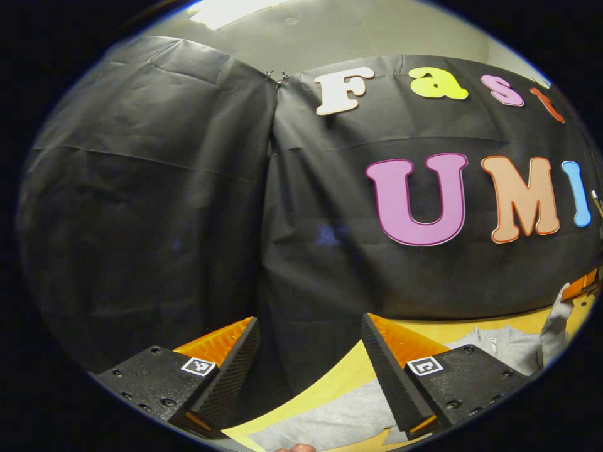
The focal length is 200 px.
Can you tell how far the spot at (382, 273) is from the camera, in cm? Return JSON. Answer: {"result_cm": 61.1}
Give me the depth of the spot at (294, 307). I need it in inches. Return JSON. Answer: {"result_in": 27.0}
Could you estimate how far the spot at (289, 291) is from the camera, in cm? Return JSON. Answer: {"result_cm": 69.7}
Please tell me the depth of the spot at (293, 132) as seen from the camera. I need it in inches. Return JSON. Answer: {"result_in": 29.9}
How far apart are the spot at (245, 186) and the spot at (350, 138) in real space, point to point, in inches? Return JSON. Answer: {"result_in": 16.8}
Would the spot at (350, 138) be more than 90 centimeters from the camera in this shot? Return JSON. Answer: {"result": false}
